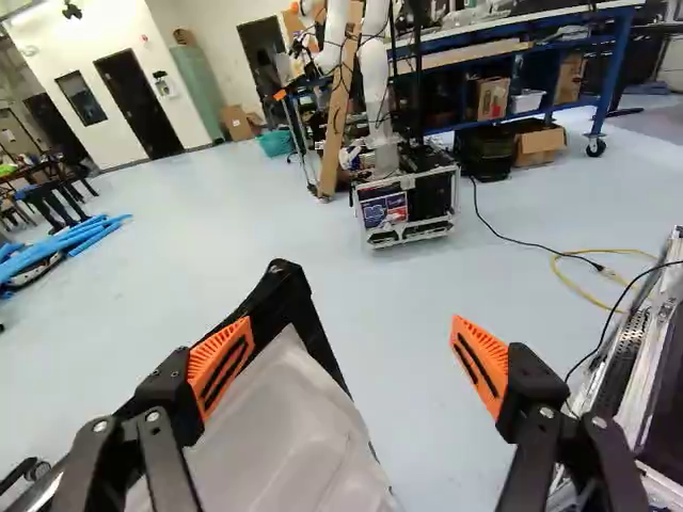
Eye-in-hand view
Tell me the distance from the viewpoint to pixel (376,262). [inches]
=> approximately 59.5 inches
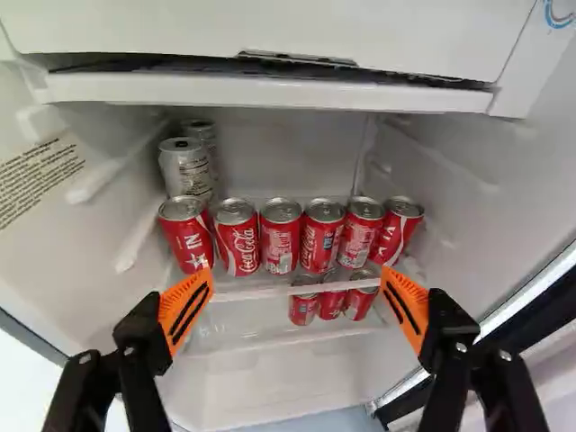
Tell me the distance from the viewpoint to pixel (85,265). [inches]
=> approximately 6.9 inches
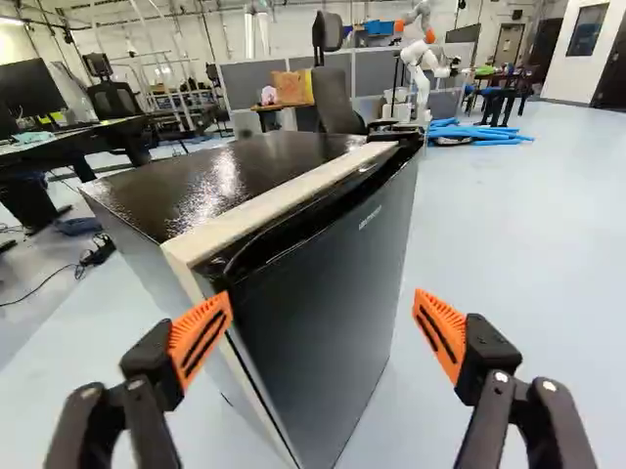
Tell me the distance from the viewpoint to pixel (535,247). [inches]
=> approximately 54.7 inches
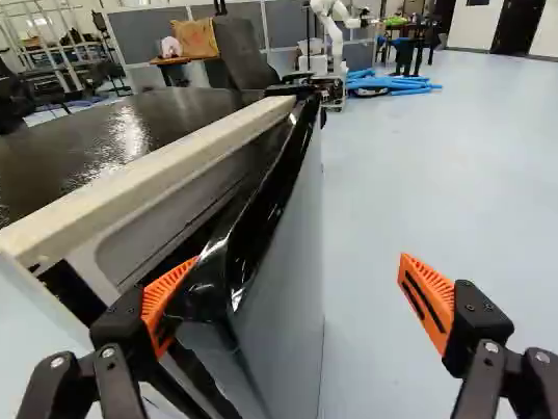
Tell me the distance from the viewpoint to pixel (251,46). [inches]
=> approximately 59.7 inches
